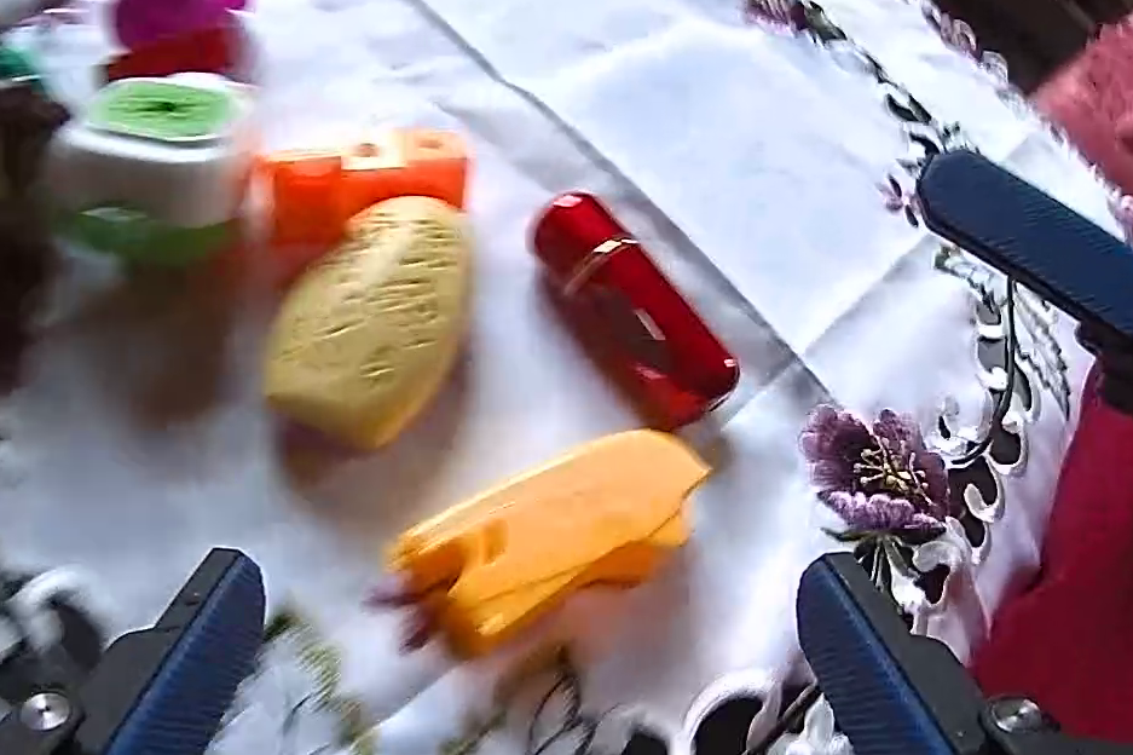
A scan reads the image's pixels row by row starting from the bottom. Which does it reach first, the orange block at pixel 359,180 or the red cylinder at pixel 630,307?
the red cylinder

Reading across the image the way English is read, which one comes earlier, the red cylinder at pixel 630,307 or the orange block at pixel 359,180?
the orange block

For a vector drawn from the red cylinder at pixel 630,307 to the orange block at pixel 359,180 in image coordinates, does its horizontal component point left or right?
left

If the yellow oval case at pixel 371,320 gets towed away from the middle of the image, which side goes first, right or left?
left

